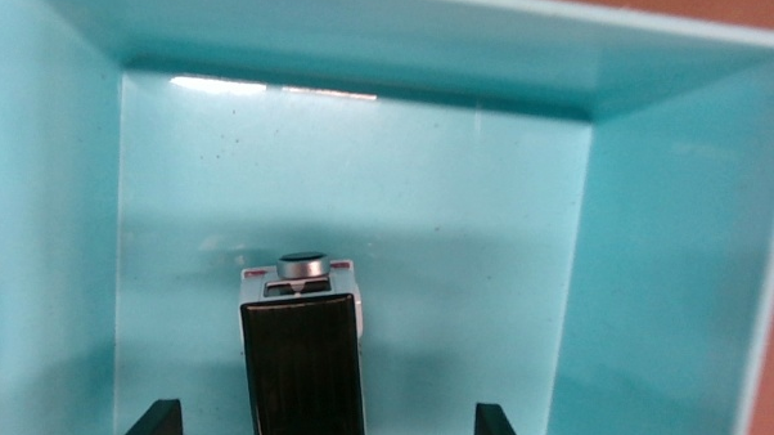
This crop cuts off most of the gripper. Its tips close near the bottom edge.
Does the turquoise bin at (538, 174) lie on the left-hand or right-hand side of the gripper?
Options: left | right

right

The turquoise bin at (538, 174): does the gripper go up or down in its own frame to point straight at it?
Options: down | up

up

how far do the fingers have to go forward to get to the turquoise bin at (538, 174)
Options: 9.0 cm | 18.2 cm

9.0 cm

